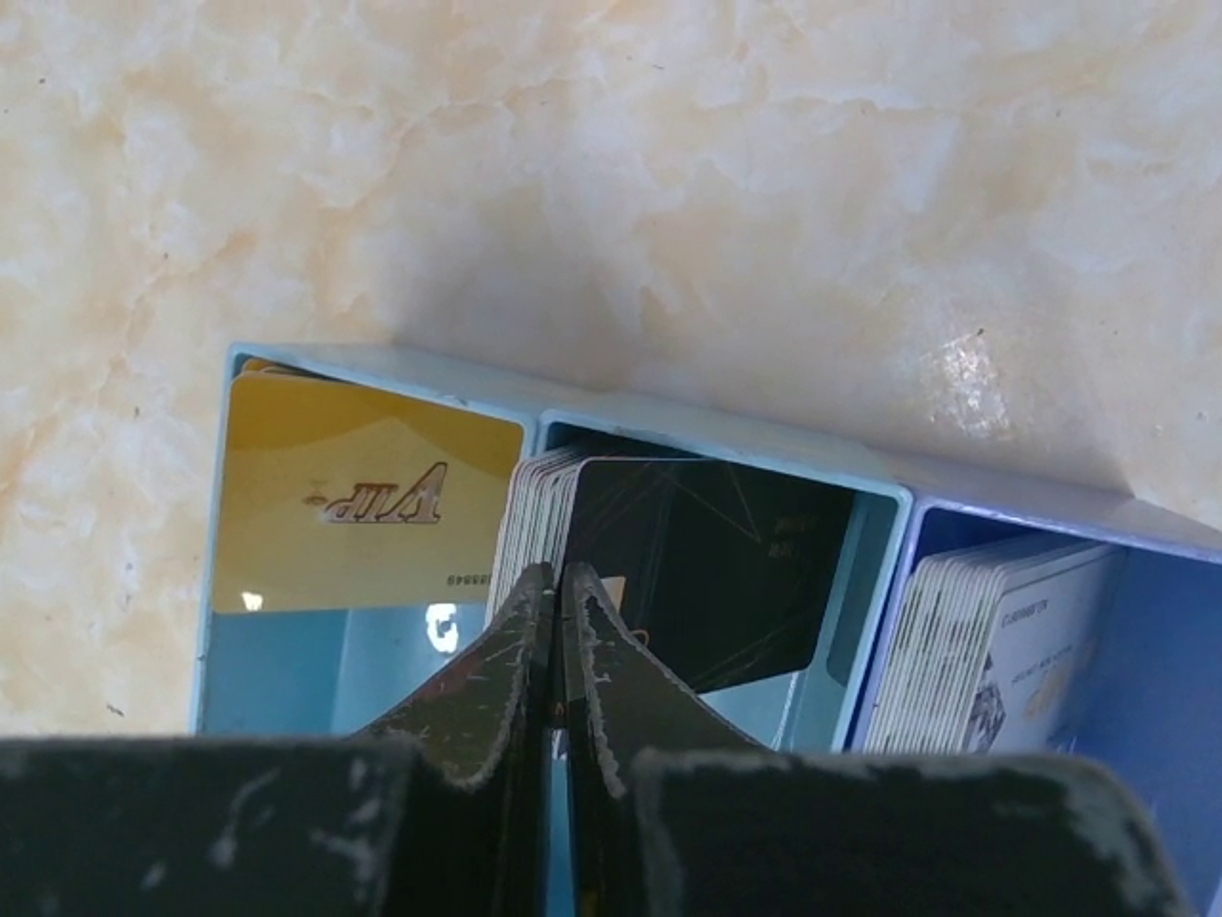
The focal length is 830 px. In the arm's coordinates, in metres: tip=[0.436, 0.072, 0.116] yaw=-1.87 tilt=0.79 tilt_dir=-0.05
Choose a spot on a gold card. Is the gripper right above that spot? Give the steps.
Gold card: pixel (365, 472)
Spot straight below the gripper: (646, 499)
Error right in the image ~ -0.055 m
Error up in the image ~ 0.015 m
Image right, in the arm's axes = (cos(yaw), sin(yaw)) = (cos(-1.87), sin(-1.87)) = (-0.295, -0.956)
Image up, in the arm's axes = (-sin(yaw), cos(yaw)) = (0.956, -0.295)
Move = error right * image right + error up * image up = -0.055 * (-0.295, -0.956) + 0.015 * (0.956, -0.295) = (0.031, 0.048) m
Goal = tip + move = (0.436, 0.072) + (0.031, 0.048) = (0.467, 0.120) m
Distance to move = sqrt(0.031**2 + 0.048**2) = 0.057 m
Lined up (within 0.02 m)? 0.057 >= 0.02, so no
